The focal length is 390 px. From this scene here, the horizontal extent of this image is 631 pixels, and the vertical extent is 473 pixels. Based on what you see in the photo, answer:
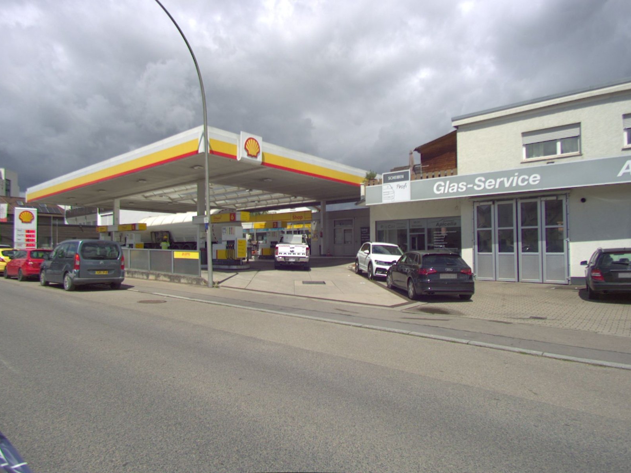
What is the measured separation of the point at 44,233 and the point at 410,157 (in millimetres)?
37772

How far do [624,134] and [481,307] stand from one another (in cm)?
998

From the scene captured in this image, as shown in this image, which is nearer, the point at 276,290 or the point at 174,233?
the point at 276,290

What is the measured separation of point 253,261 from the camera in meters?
28.5

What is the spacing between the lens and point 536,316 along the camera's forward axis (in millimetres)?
9095

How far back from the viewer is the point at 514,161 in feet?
56.3

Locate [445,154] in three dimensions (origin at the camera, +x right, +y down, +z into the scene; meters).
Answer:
(6.33, -3.87, 19.43)

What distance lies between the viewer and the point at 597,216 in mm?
15305

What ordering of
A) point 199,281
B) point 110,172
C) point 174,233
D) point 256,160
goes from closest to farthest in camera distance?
point 199,281, point 256,160, point 110,172, point 174,233

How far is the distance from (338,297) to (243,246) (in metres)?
9.44

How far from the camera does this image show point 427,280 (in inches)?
437

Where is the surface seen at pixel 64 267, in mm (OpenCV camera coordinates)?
(-8744, 1050, 13311)

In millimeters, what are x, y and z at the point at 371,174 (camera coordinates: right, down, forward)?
(3111, -3349, 22089)

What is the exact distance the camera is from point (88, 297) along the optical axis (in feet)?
39.0

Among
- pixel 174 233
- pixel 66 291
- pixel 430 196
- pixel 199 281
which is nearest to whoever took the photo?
pixel 66 291

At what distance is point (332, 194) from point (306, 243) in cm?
797

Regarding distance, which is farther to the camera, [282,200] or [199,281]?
[282,200]

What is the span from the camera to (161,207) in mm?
35233

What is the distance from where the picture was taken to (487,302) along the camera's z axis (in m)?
11.1

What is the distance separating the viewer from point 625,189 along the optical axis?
14.8 meters

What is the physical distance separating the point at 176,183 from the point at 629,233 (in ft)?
69.5

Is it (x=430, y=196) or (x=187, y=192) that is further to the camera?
(x=187, y=192)

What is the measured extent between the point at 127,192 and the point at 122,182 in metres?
4.06
